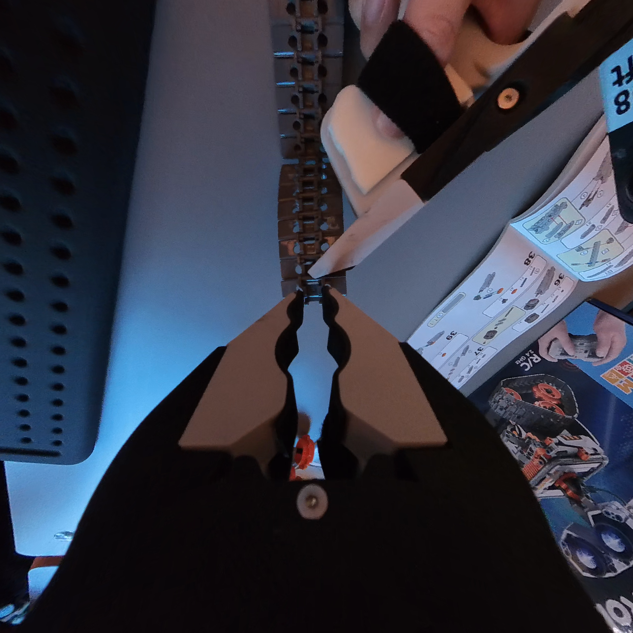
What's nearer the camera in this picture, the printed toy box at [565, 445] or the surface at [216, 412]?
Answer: the surface at [216, 412]
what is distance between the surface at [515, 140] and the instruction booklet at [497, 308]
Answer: 0.151m
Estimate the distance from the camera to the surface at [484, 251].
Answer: 0.241m
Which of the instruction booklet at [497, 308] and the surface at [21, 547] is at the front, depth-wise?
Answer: the instruction booklet at [497, 308]
